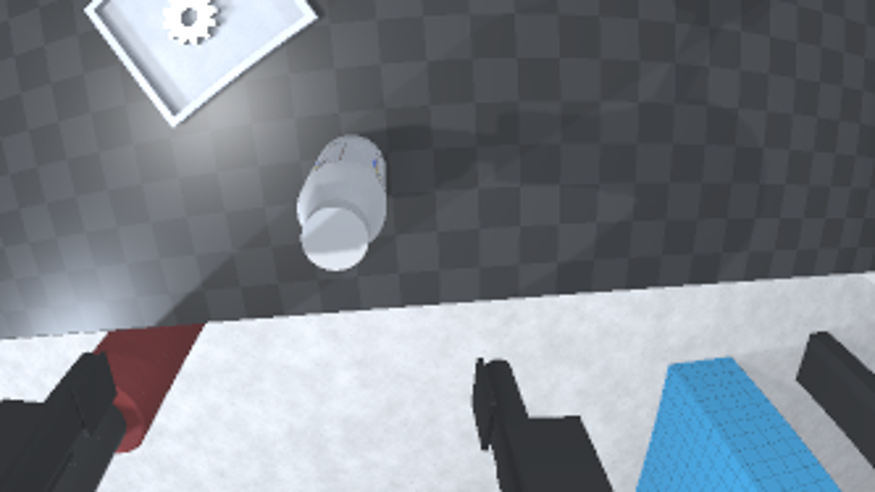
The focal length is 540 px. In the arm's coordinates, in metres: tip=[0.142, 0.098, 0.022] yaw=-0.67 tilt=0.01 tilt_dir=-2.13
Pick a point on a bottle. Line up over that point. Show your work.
Bottle: pixel (340, 222)
Going straight down, the gripper lands at: (318, 249)
Error right in the image ≈ 0.010 m
Error up in the image ≈ 0.013 m
Image right, in the arm's axes = (cos(yaw), sin(yaw)) = (cos(-0.67), sin(-0.67)) = (0.784, -0.621)
Image up, in the arm's axes = (-sin(yaw), cos(yaw)) = (0.621, 0.784)
Move = error right × image right + error up × image up = 0.010 × (0.784, -0.621) + 0.013 × (0.621, 0.784) = (0.016, 0.004) m
New position = tip + move = (0.142, 0.098) + (0.016, 0.004) = (0.158, 0.102) m
Length of the move = √(0.016² + 0.004²) = 0.016 m
Lined up to begin with (within 0.02 m)? 0.016 < 0.02, so yes
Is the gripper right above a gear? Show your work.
Gear: pixel (185, 9)
Going straight down, the gripper lands at: (318, 249)
Error right in the image ≈ -0.100 m
Error up in the image ≈ 0.121 m
Image right, in the arm's axes = (cos(yaw), sin(yaw)) = (cos(-0.67), sin(-0.67)) = (0.784, -0.621)
Image up, in the arm's axes = (-sin(yaw), cos(yaw)) = (0.621, 0.784)
Move = error right × image right + error up × image up = -0.100 × (0.784, -0.621) + 0.121 × (0.621, 0.784) = (-0.003, 0.157) m
New position = tip + move = (0.142, 0.098) + (-0.003, 0.157) = (0.139, 0.255) m
Length of the move = √((-0.003)² + 0.157²) = 0.157 m
Lined up (within 0.02 m)? 0.157 ≥ 0.02, so no
